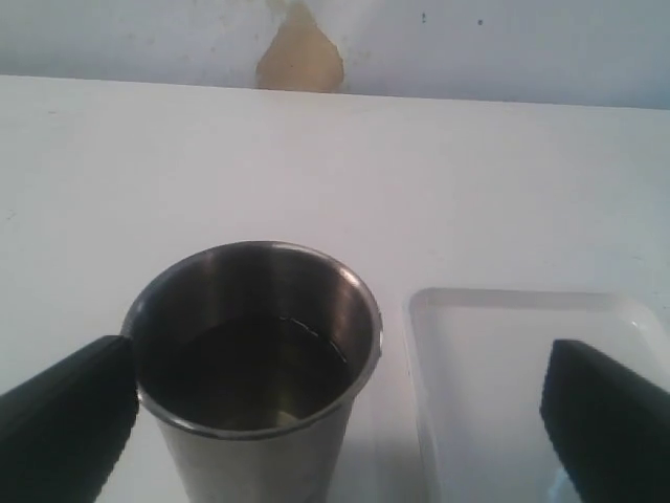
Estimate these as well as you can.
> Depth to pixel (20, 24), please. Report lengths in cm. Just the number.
62.6
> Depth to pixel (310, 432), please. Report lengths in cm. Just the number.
15.8
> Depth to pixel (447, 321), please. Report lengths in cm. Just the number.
35.0
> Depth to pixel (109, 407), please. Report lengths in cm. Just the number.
10.5
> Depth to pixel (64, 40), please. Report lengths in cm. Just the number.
64.1
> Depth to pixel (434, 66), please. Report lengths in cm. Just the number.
68.8
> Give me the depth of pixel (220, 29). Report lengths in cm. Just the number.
64.5
